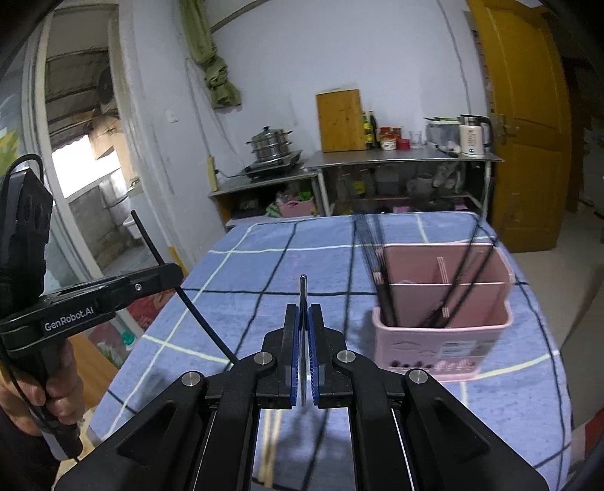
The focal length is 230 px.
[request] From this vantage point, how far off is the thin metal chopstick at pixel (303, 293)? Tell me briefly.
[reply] Estimated at 0.13 meters.
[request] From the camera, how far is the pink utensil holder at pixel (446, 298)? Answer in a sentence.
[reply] The depth is 0.19 meters.
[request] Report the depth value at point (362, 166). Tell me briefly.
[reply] Looks like 1.42 meters.
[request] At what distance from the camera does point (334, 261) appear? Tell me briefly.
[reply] Somewhere near 0.47 meters.
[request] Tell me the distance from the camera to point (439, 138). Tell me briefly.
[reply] Around 1.12 meters.
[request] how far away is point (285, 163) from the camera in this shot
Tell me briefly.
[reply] Roughly 1.27 meters from the viewpoint.
